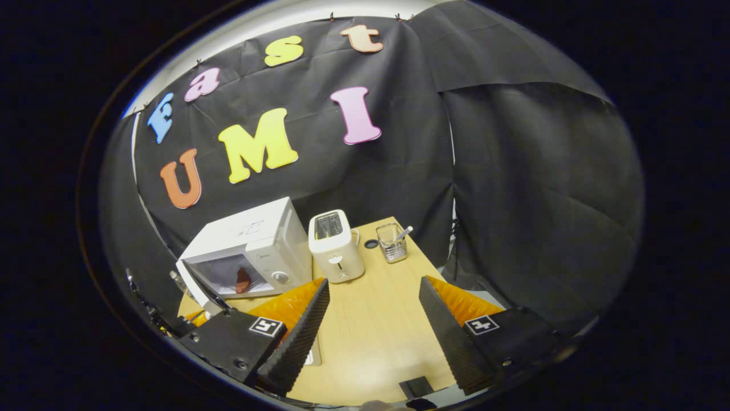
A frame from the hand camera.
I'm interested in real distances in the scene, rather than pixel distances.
Distance (point (275, 333), point (369, 241)): 63.3 centimeters
Distance (point (446, 293), point (473, 265)): 116.0 centimeters
Distance (point (228, 192), point (441, 144)): 110.2 centimeters
point (473, 265) distance to camera: 100.4 centimeters
point (441, 144) distance from viewpoint: 83.8 centimeters
greater camera distance (point (461, 93), point (275, 333)): point (461, 93)
further back: point (446, 293) or point (369, 241): point (369, 241)
camera-to-point (228, 192) distance: 67.2 centimeters
